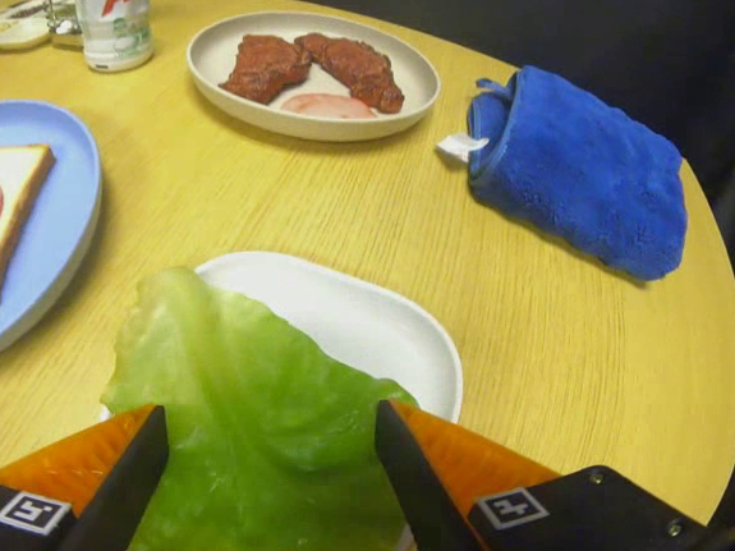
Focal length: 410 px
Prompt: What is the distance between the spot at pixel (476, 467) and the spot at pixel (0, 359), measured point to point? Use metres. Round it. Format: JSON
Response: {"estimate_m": 0.22}

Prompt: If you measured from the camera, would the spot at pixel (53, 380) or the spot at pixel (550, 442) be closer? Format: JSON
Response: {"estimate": "spot at pixel (53, 380)"}

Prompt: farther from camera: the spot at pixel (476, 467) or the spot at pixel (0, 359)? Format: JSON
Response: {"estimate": "spot at pixel (0, 359)"}

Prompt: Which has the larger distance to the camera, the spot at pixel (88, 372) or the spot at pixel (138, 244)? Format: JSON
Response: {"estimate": "spot at pixel (138, 244)"}

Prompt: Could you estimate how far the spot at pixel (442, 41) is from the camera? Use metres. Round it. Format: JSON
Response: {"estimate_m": 0.48}

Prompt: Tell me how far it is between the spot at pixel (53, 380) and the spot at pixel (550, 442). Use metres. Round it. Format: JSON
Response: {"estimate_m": 0.28}

